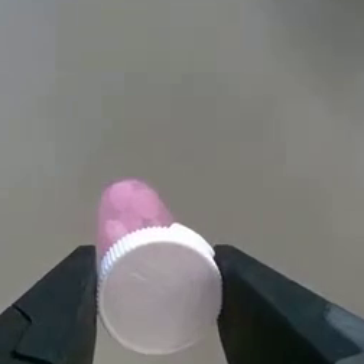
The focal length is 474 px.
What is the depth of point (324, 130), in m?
0.207
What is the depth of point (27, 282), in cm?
20.3
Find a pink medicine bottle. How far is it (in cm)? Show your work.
Pixel: (146, 273)
Edges: (97, 266), (217, 266)
Apparent size = 217 − 97 = 120 px
True size ≈ 2.3 cm
Distance from the camera = focal length × true size / apparent size = 474 × 2.3 / 120 = 9.1 cm
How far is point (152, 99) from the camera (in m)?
0.206
